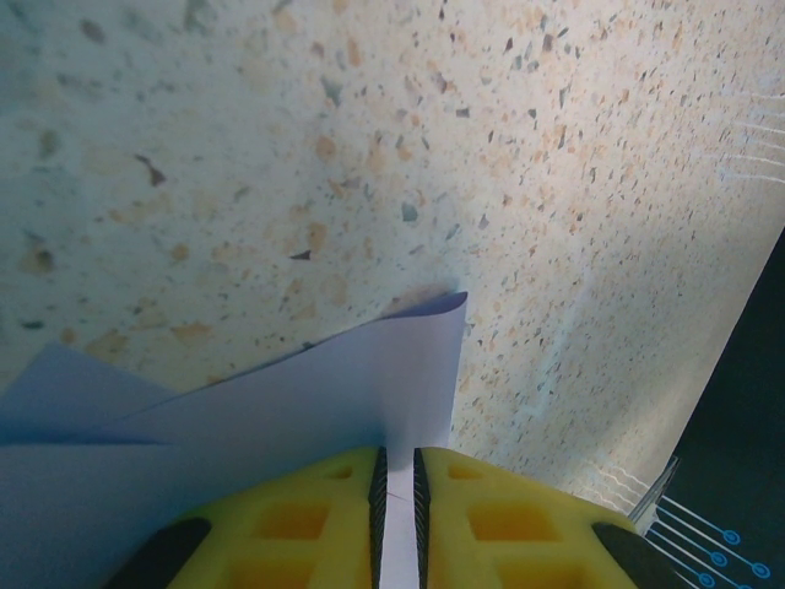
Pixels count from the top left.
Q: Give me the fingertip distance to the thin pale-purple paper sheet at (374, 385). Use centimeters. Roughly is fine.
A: 2
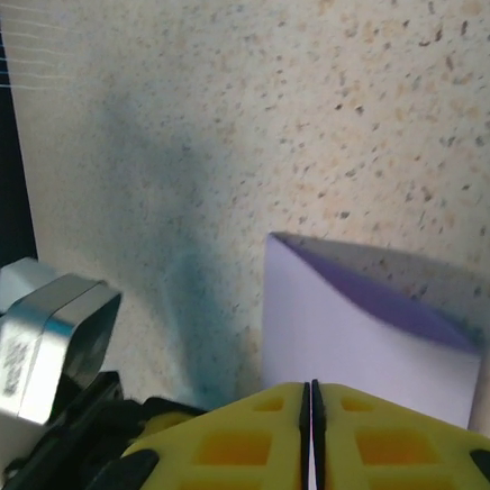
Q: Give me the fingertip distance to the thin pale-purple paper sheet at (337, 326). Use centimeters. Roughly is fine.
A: 5
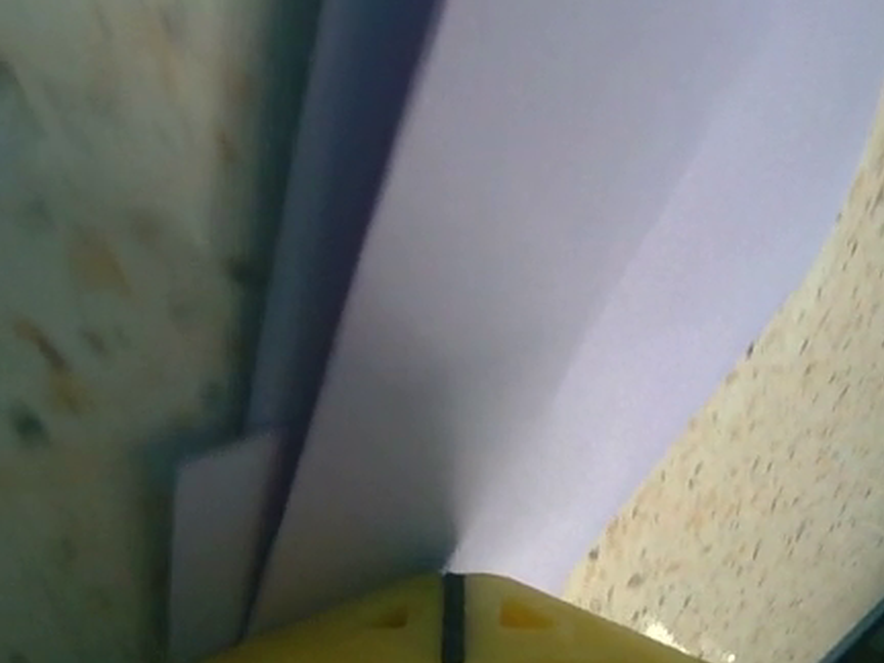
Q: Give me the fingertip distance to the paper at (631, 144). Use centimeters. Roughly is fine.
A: 6
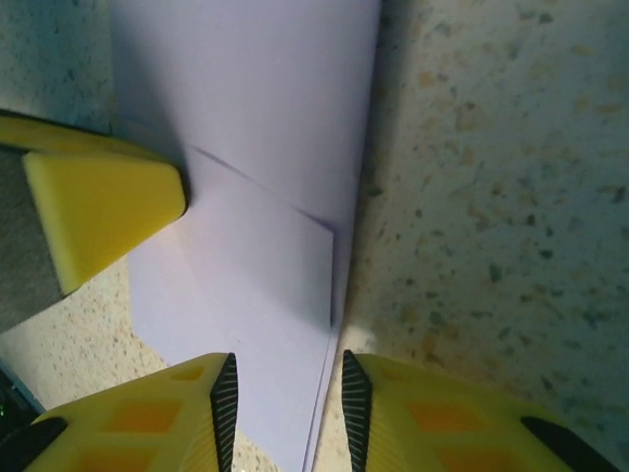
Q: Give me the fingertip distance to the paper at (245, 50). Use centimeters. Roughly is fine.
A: 7
